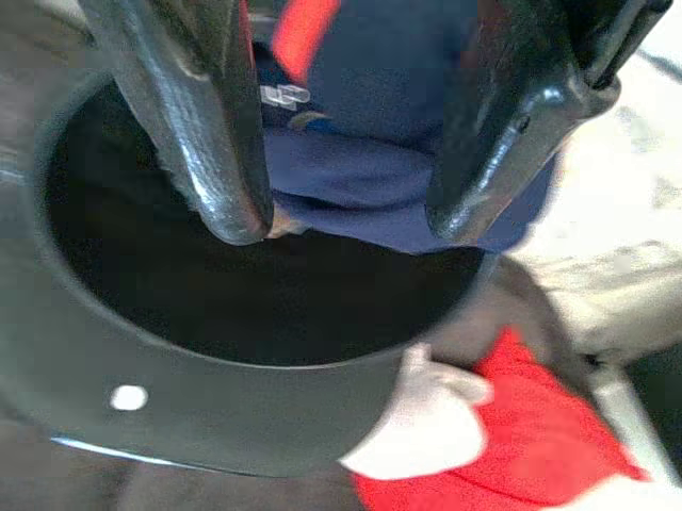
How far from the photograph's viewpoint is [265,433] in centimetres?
35.8

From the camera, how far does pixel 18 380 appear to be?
0.963ft

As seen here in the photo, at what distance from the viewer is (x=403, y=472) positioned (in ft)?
2.288

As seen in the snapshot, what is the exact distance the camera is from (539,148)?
66mm

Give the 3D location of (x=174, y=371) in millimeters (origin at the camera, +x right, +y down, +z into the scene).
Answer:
(-128, 86, 329)

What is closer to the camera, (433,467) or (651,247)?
(433,467)

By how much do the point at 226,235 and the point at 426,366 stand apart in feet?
2.255

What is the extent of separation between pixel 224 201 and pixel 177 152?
14 millimetres

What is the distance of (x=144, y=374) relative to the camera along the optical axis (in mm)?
321

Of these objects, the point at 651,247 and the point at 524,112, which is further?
the point at 651,247

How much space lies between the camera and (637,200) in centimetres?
101.8

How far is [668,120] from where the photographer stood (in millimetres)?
875

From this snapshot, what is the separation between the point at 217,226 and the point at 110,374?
28.3 centimetres

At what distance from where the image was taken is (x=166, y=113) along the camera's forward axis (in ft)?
0.197

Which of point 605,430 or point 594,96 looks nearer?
point 594,96

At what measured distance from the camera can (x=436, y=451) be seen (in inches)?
27.12

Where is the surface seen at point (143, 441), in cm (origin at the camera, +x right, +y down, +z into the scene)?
(-15.0, 13.9, 32.2)

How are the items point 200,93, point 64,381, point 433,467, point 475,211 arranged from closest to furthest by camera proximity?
point 200,93
point 475,211
point 64,381
point 433,467

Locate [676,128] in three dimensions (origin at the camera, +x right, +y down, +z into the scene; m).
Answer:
(0.712, -0.278, 0.887)

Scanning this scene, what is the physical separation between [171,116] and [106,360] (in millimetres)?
307

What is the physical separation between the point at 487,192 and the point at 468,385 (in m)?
0.742

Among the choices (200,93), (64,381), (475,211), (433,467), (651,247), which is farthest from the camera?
(651,247)
